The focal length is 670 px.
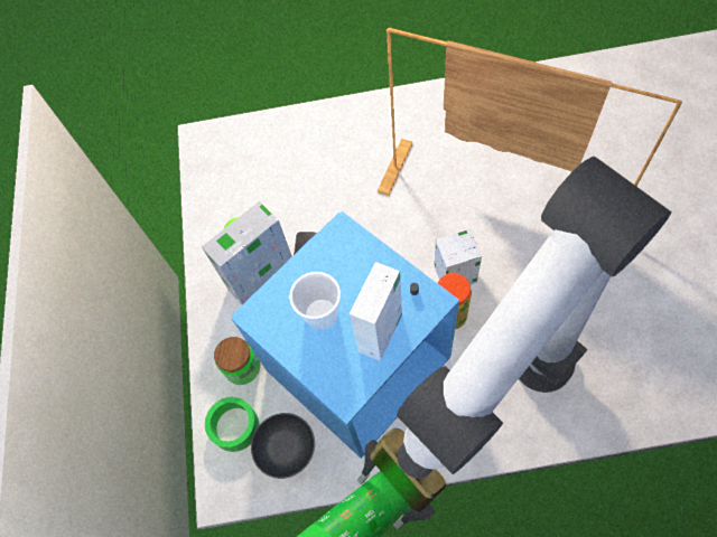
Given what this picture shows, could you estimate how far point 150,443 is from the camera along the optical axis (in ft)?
6.125

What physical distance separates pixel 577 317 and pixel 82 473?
1.083 meters

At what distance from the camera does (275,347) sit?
3.606 ft

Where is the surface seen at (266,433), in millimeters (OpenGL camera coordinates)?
(-184, -329, -1329)

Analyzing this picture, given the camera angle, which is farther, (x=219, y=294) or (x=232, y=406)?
(x=219, y=294)

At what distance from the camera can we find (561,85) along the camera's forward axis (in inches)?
45.13

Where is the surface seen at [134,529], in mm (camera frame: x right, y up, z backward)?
(-553, -648, -1652)

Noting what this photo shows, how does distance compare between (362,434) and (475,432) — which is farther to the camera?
(362,434)

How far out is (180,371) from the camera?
2.276m

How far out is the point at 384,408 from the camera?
133.3 centimetres

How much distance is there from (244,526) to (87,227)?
102.7 centimetres

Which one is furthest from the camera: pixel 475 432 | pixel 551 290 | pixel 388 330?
pixel 388 330

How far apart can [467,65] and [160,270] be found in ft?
4.645

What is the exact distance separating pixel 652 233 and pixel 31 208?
1.228 metres

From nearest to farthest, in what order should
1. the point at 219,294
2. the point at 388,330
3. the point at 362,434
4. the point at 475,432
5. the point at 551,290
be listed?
the point at 551,290 → the point at 475,432 → the point at 388,330 → the point at 362,434 → the point at 219,294

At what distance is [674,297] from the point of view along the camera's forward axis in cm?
139.9

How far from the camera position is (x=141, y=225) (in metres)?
2.566

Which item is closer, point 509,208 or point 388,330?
point 388,330

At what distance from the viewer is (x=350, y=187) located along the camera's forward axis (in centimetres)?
158.1

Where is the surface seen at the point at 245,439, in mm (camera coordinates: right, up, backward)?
(-218, -331, -1292)

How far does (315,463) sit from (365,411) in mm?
141

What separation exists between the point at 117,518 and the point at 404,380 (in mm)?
777

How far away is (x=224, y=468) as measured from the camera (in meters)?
1.317
